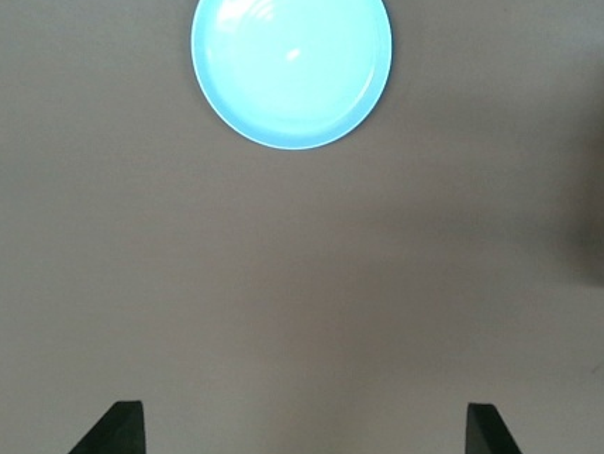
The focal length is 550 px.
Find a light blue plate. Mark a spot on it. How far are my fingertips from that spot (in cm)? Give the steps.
Where the fingertips would meet: at (305, 433), depth ≈ 16.4 cm
Light blue plate: at (289, 31), depth ≈ 51.2 cm
Forward = object depth - fingertip depth = 51.2 - 16.4 = 34.8 cm
Right of the fingertips ≈ -3.7 cm
Down from the fingertips ≈ -24.6 cm
Straight-line distance = sqrt(forward^2 + right^2 + down^2) = sqrt(34.8^2 + (-3.7)^2 + (-24.6)^2) = 42.8 cm
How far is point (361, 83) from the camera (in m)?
0.525
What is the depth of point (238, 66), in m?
0.520
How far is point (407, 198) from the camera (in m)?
0.571
